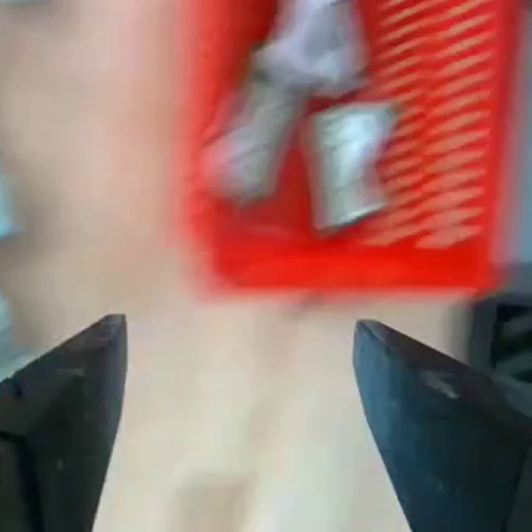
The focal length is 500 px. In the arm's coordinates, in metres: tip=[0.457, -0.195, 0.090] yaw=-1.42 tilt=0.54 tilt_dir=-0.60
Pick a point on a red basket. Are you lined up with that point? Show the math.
Red basket: at (438, 19)
Going straight down, the gripper lands at: (148, 317)
Gap right in the image ≈ 0.105 m
Gap up in the image ≈ 0.113 m
Image right, in the arm's axes = (cos(yaw), sin(yaw)) = (cos(-1.42), sin(-1.42)) = (0.150, -0.989)
Image up, in the arm's axes = (-sin(yaw), cos(yaw)) = (0.989, 0.150)
Move = gap right × image right + gap up × image up = 0.105 × (0.150, -0.989) + 0.113 × (0.989, 0.150) = (0.128, -0.087) m
New position = tip + move = (0.457, -0.195) + (0.128, -0.087) = (0.585, -0.282) m
Distance to move = √(0.128² + (-0.087)²) = 0.155 m
Lined up (within 0.02 m)? 0.155 ≥ 0.02, so no
